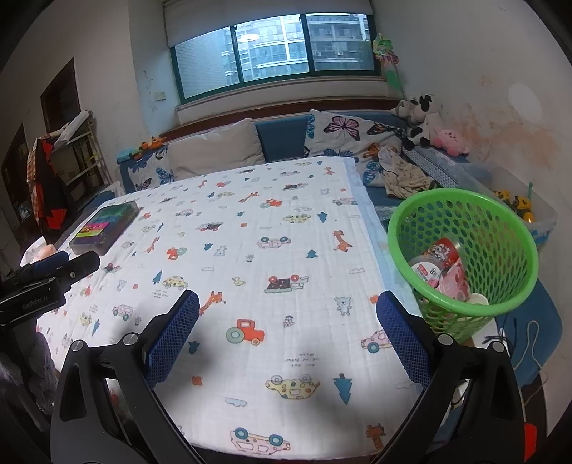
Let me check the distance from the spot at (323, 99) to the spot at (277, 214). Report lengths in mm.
1433 millimeters.
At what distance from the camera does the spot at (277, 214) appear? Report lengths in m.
0.424 meters.
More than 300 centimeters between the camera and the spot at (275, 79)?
Nope.
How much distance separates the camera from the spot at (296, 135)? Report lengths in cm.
126.6 centimeters.
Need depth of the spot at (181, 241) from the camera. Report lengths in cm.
39.4 centimeters.
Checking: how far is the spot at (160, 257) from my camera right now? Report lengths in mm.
364 millimeters.
